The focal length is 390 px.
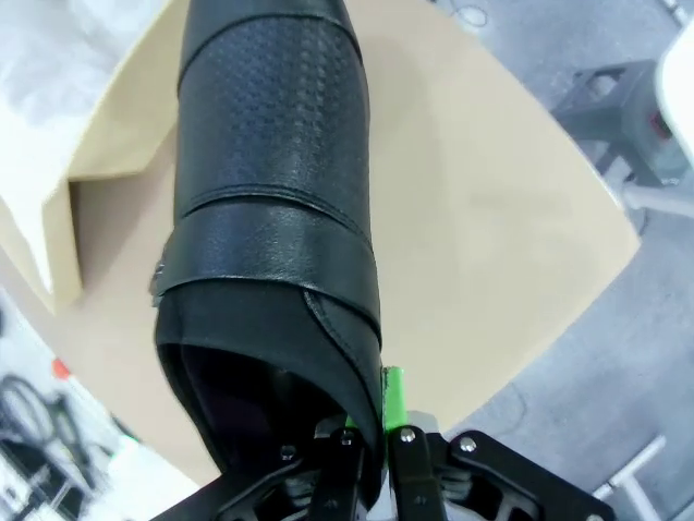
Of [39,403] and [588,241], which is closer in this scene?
[588,241]

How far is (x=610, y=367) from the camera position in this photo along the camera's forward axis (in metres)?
1.248

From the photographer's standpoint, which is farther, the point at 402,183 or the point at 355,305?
the point at 402,183

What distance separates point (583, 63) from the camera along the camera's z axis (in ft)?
3.324

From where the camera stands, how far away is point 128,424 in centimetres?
44.2

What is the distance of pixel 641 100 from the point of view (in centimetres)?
67.0

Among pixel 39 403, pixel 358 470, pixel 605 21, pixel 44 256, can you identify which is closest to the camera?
pixel 358 470

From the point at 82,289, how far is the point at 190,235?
40.7 centimetres

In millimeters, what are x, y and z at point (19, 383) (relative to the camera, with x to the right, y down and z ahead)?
(-734, 268, 630)

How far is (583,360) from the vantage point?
1.256m

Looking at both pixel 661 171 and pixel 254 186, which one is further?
pixel 661 171

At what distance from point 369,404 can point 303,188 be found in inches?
2.39

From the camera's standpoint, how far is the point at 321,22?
11.5 centimetres

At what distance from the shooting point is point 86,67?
32.1 cm

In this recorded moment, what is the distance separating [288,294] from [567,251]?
318mm

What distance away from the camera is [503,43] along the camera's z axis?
1.034 m

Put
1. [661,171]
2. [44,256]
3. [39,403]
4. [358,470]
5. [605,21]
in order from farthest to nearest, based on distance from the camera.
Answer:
[605,21] > [661,171] > [39,403] > [44,256] > [358,470]

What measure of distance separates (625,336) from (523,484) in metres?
1.542

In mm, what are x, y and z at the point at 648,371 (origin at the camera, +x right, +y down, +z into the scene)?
(1233, 442, 1229)

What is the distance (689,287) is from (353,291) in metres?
1.700

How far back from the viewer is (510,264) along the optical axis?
334 mm

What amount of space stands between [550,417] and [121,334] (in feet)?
4.912

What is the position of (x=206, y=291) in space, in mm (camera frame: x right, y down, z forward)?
(-33, 7, 89)
